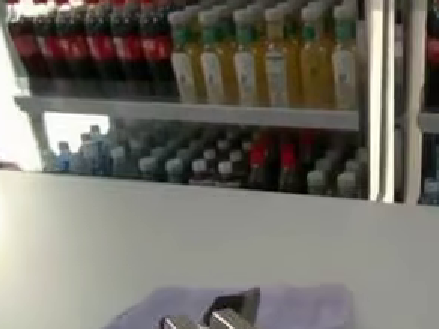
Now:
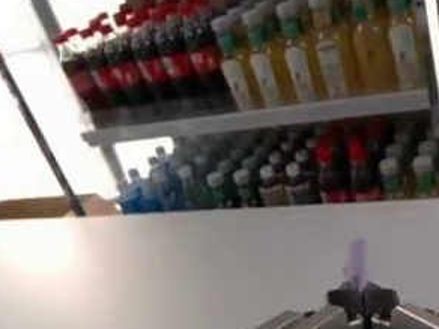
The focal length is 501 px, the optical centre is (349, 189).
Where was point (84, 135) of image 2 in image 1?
[17, 99]
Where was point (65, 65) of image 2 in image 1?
[10, 25]
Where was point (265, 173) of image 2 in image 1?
[198, 166]
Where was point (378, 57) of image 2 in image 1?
[320, 76]
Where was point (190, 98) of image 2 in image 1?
[134, 81]
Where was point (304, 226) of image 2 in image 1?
[224, 206]
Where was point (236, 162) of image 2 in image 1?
[171, 152]
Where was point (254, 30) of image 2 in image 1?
[209, 29]
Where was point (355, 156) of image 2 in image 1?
[286, 164]
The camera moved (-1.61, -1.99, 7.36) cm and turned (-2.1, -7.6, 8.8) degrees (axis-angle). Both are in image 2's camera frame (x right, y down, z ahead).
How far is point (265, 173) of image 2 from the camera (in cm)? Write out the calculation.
Same point in image 1: (198, 166)
Lens distortion: small
Corrected for the turn = (198, 166) rotated by (2.1, 7.6, -8.8) degrees = (265, 166)
Shift in y = 166 - 173 = -7 px, too small to triangulate
Depth: about 112.2 cm
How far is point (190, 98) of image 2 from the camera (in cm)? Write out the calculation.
Same point in image 1: (134, 81)
Lens distortion: small
Corrected for the turn = (134, 81) rotated by (2.1, 7.6, -8.8) degrees = (193, 95)
Shift in x = 193 - 190 = 3 px, too small to triangulate
Depth: about 111.0 cm
